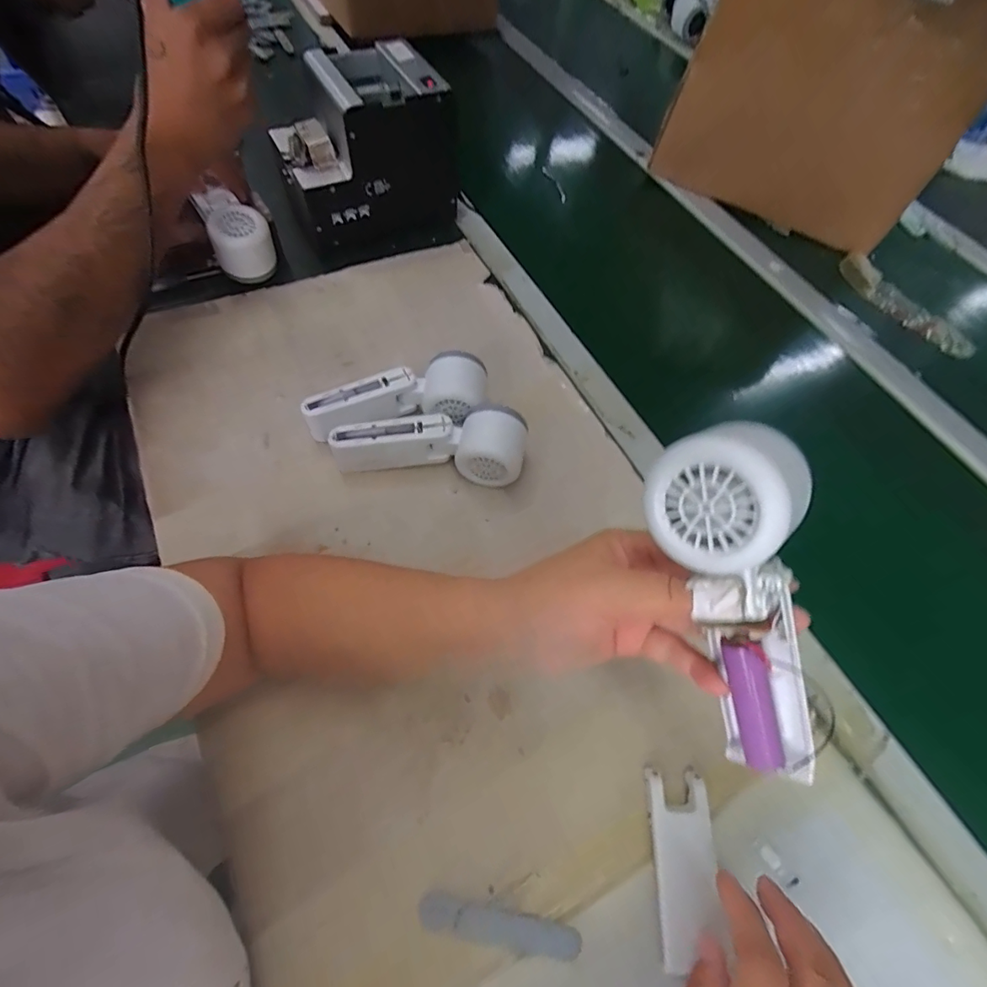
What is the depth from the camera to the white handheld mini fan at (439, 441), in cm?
43.0
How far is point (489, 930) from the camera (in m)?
0.290
